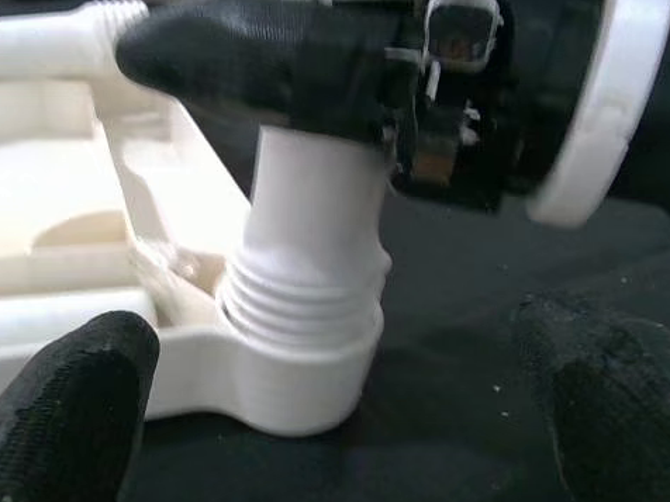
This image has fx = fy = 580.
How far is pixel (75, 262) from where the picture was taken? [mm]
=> approx. 189 millimeters
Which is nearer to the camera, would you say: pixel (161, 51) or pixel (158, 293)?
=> pixel (161, 51)
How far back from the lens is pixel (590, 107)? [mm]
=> approx. 107 millimeters
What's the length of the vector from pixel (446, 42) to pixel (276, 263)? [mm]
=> approx. 86 millimeters
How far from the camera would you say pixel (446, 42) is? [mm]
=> approx. 108 millimeters
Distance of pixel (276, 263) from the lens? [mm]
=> approx. 173 millimeters
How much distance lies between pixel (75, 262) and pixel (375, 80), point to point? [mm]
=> approx. 125 millimeters
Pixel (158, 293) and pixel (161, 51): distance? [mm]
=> approx. 90 millimeters
